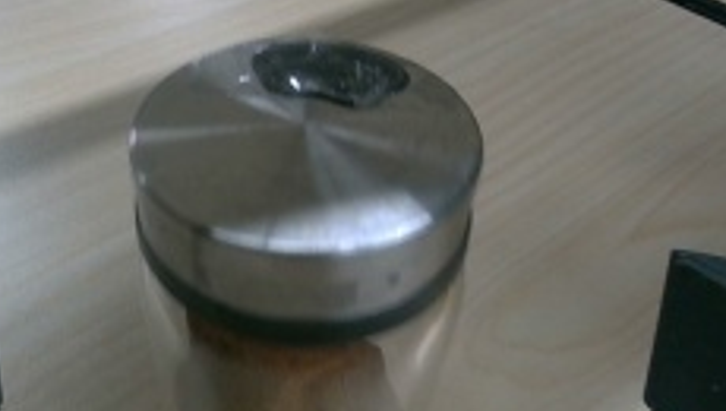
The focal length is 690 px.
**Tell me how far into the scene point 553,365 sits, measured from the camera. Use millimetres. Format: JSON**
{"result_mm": 209}

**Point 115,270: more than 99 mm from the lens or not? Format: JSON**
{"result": true}

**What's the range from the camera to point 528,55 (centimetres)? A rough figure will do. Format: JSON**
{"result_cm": 34}

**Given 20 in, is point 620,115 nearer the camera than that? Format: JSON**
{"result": true}

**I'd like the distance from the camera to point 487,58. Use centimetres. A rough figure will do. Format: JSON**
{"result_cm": 33}

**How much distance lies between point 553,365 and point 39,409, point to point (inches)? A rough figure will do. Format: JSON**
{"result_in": 6}

